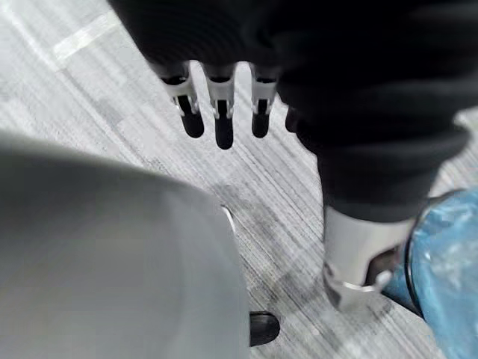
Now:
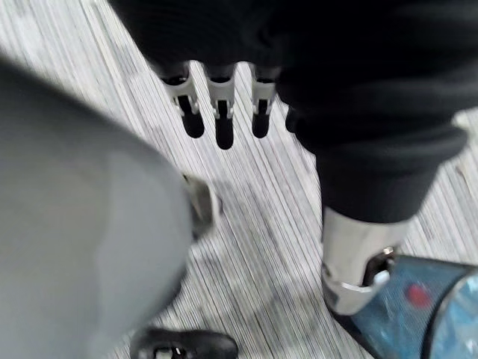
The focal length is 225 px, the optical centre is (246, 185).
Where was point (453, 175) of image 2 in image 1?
hidden
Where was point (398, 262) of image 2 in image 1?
hidden
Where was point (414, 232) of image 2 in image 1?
hidden
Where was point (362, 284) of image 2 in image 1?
on the gripper
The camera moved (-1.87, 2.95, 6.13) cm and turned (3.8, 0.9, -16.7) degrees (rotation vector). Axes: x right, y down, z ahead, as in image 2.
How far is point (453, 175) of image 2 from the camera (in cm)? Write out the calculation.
Match in image 1: hidden, so can't triangulate
Depth by eye ≈ 54.7 cm
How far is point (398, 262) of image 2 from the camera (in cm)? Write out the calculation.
Match in image 1: hidden, so can't triangulate
Depth by eye ≈ 36.5 cm
